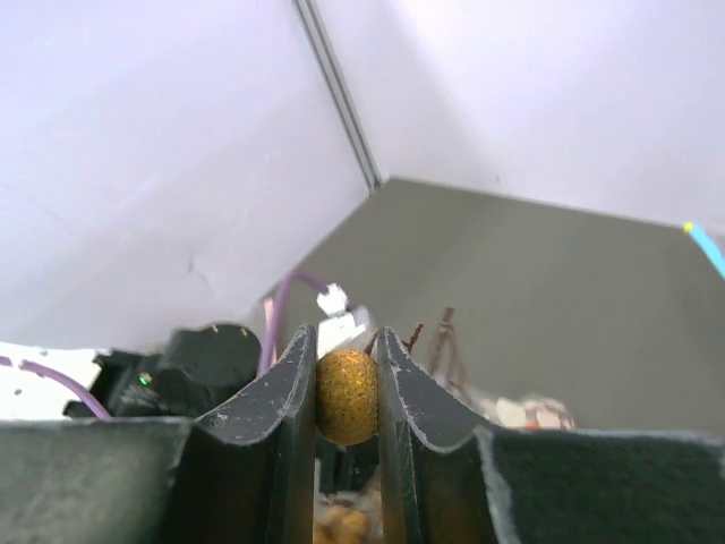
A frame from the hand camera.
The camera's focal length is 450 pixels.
The surface at <598, 410> is it farther from camera than the surface at <436, 433>? Write 1 for yes and 0 for no. -> 1
Depth to the surface at <691, 116>, please. Use centimetres. Round it. Leave out the unit. -> 56
Is the surface at <283, 221> nearer to the camera than the surface at <639, 373>, or the other way round? -> surface at <639, 373>
